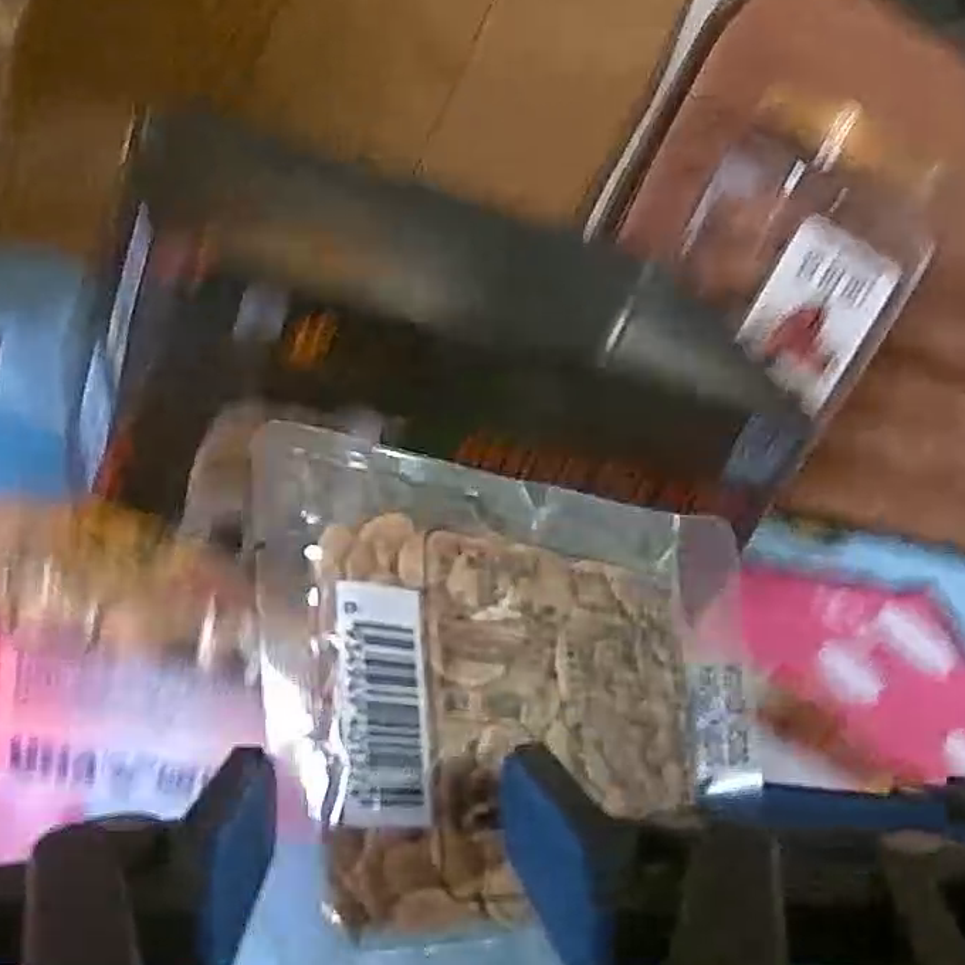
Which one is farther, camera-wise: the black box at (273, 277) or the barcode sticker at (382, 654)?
The black box
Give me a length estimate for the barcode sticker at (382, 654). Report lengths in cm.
3.8 cm
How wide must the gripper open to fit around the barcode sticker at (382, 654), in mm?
14 mm
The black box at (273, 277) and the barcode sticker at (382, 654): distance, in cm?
9.9 cm
